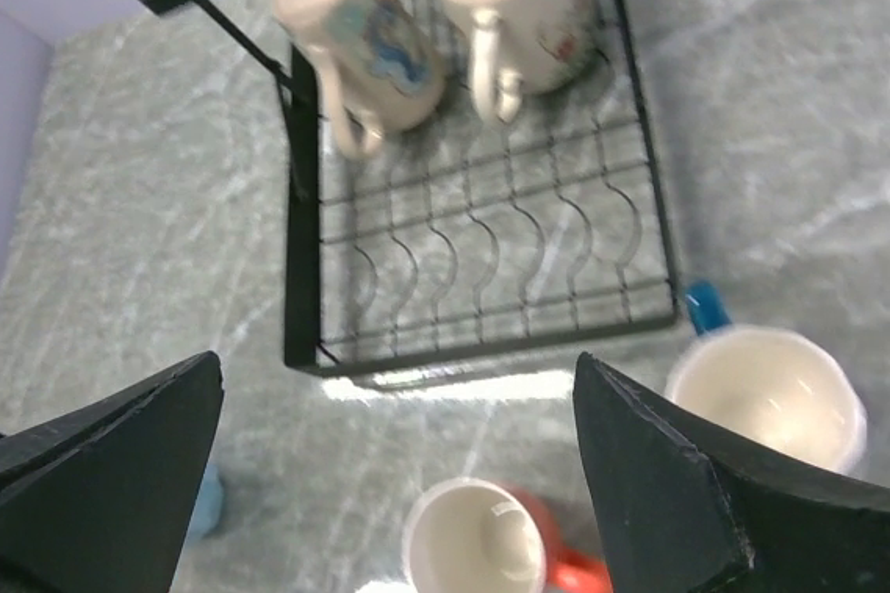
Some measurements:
In a straight line, how far is the cup located at <764, 384> from the fingertips? [cm] Return JSON. Answer: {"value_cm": 28.8}
Tell me the along-axis distance from the gripper's tips to the orange mug located at <485, 548>. [cm] Return JSON. Answer: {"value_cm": 6.1}
Do I correct left or right to get aligned with the orange mug located at <485, 548>? Return JSON. Answer: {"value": "right"}
